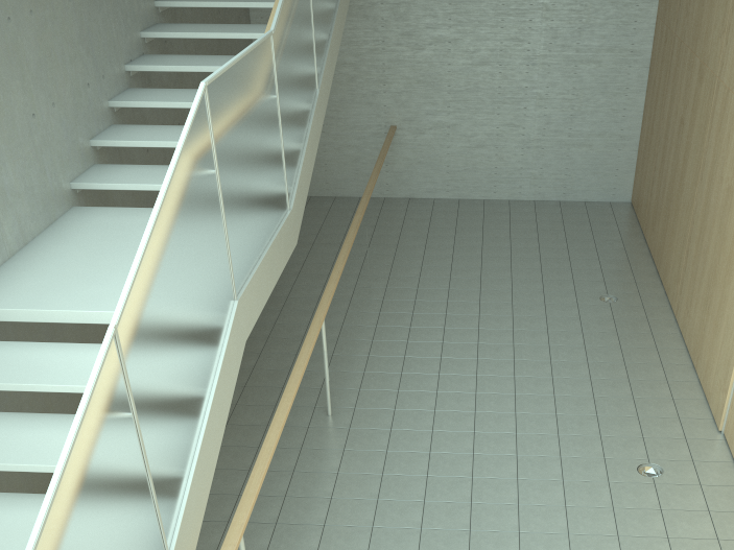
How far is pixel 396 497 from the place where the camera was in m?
6.00

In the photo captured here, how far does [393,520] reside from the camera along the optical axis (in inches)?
226

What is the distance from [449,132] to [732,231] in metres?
5.61

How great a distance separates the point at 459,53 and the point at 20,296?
775 centimetres

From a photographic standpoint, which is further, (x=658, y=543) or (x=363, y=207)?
(x=363, y=207)

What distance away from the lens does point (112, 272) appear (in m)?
5.54

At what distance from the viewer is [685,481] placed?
606 centimetres

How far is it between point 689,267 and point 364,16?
5.34 m

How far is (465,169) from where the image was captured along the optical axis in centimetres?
1230

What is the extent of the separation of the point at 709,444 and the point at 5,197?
5005mm

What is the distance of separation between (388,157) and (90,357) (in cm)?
795

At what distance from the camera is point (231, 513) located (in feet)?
19.3

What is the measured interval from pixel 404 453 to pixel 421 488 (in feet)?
1.62

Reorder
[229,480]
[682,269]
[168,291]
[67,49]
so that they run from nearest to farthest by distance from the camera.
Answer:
[168,291]
[229,480]
[67,49]
[682,269]

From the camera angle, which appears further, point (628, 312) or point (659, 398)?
point (628, 312)

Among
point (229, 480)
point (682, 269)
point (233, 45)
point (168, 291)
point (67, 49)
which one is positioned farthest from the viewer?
point (233, 45)

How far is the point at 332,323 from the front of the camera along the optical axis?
8.83 metres

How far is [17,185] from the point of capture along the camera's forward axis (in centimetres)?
601

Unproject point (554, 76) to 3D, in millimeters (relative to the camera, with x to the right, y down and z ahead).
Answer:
(2261, -2243, 11812)

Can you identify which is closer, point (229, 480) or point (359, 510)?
point (359, 510)

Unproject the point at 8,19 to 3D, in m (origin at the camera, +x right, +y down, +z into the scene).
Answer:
(-2.08, -1.39, 6.14)

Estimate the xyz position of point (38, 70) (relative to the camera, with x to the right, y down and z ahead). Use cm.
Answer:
(-204, -118, 645)

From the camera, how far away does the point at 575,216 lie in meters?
11.7
